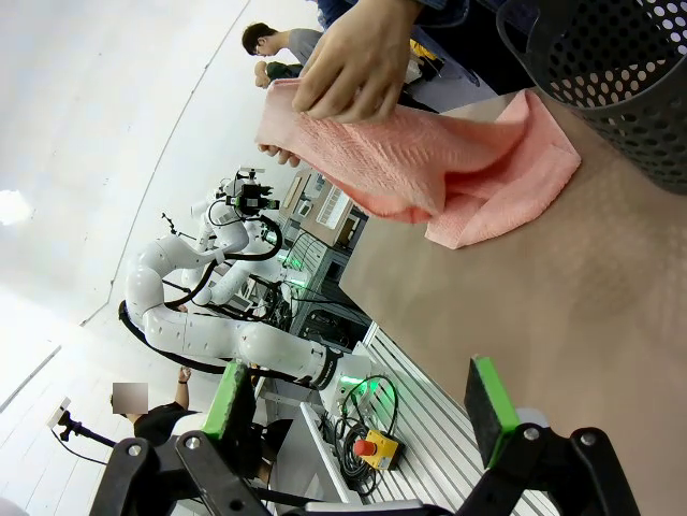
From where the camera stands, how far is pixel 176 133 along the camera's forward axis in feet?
10.657

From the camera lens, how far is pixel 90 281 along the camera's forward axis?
129.31 inches

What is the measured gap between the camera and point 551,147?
565mm

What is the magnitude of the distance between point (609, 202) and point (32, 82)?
14.335 ft

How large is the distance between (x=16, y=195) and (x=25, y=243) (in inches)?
19.62

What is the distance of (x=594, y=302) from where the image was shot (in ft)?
1.306

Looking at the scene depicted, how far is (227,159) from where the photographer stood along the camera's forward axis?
11.354 ft

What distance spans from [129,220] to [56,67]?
1.783 metres

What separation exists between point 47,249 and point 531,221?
161.55 inches

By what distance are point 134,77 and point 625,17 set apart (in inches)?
149.52

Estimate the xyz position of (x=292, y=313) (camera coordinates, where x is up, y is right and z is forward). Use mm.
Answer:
(-285, -303, 2219)

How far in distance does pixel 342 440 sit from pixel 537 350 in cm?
75.5

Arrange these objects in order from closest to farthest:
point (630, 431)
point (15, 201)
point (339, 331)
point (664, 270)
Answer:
point (630, 431) → point (664, 270) → point (339, 331) → point (15, 201)

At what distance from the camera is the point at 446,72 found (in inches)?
142.34

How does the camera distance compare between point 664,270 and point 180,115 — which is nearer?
point 664,270

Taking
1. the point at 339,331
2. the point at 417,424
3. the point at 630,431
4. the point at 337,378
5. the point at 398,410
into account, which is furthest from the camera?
the point at 339,331

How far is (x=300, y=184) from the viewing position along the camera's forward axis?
10.284ft

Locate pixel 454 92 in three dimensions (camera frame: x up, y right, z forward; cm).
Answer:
(156.6, 100.6, 322.3)

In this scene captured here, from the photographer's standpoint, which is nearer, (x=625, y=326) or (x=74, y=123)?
(x=625, y=326)

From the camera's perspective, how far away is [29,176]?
9.271 ft

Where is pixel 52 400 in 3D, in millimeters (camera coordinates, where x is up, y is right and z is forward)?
(-962, -2069, 2058)

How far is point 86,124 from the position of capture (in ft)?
9.584
